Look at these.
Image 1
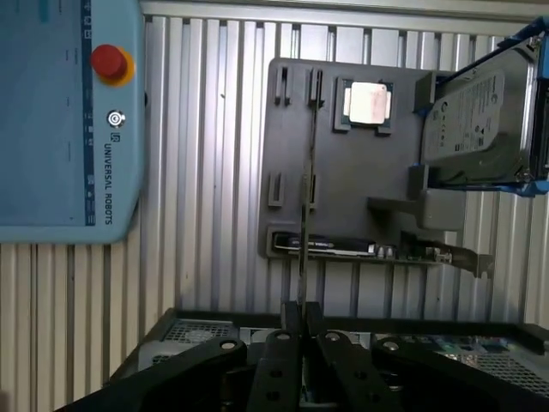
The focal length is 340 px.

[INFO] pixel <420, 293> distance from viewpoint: 15 in.
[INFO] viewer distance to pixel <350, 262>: 15 in.
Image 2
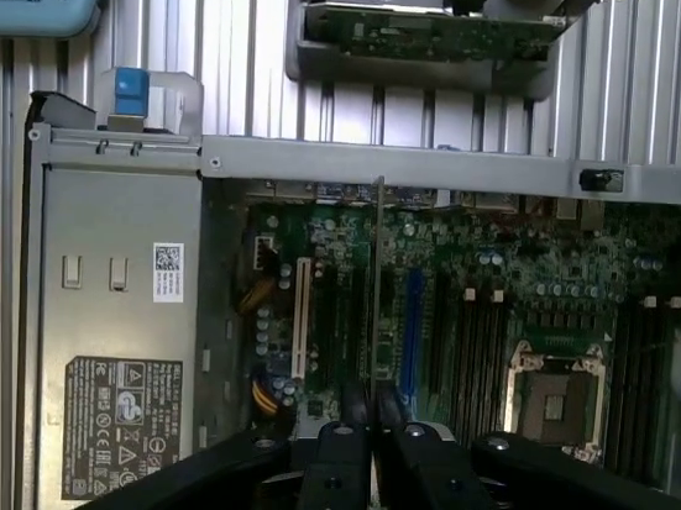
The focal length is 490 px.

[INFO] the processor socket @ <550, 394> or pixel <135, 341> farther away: The processor socket @ <550, 394>.
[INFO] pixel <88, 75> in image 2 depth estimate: 14 in.
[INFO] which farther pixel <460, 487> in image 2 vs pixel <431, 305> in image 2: Pixel <431, 305> in image 2.
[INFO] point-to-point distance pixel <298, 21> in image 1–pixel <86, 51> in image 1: 9 in.
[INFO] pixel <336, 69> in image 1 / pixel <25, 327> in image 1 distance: 17 in.
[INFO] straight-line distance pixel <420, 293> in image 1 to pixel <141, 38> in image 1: 16 in.
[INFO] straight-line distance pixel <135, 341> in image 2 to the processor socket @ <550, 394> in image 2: 12 in.
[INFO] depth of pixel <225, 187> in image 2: 10 in.
